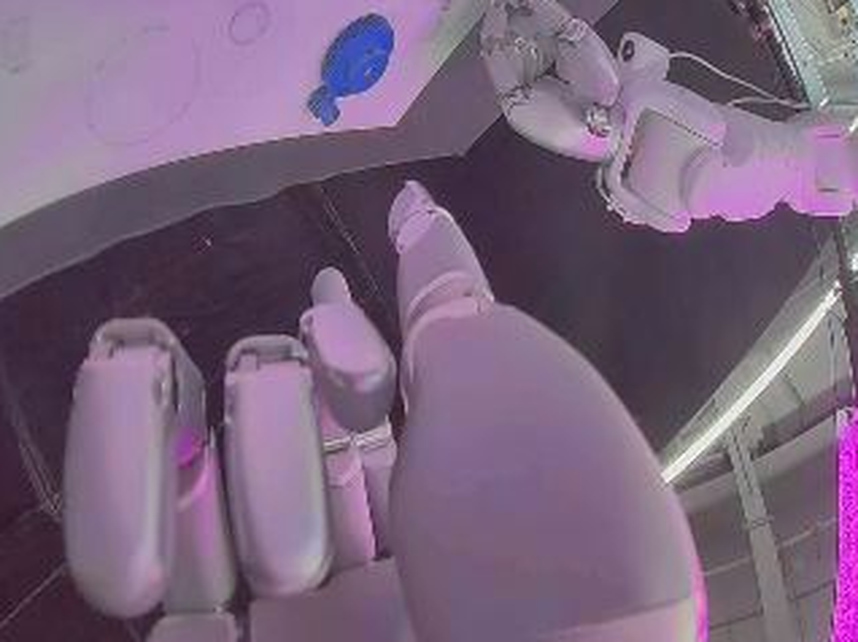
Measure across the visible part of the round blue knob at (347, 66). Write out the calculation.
True size ≈ 6.4 cm
Opposite edges: (323, 91), (390, 24)
Apparent size = √((390 − 323)² + (91 − 24)²) = 95 px
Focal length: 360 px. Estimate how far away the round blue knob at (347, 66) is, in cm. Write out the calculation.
Depth = focal length × true size ÷ apparent size = 360 × 6.4 ÷ 95 = 24.3 cm
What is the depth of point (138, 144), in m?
0.157
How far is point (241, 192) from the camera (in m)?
0.292
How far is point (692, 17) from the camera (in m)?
0.494
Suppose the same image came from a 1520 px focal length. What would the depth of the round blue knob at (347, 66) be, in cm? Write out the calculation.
Depth = focal length × true size ÷ apparent size = 1520 × 6.4 ÷ 95 = 102.4 cm
